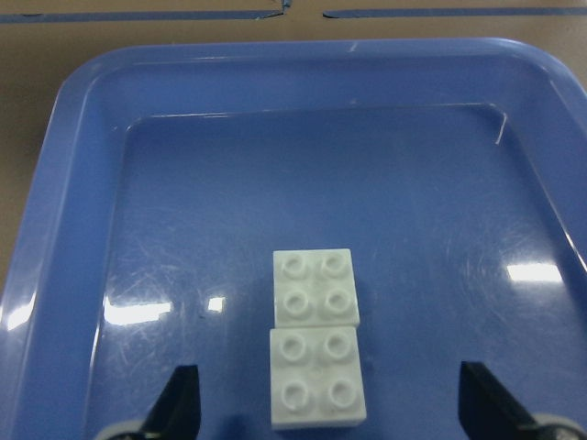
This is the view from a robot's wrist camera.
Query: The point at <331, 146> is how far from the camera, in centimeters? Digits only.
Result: 23.3
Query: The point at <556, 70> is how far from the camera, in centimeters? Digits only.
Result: 22.8
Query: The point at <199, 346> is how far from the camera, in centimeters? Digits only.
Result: 17.2
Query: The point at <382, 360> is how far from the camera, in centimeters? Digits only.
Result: 17.2
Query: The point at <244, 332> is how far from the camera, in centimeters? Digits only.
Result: 17.6
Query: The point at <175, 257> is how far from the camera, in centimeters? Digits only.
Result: 19.3
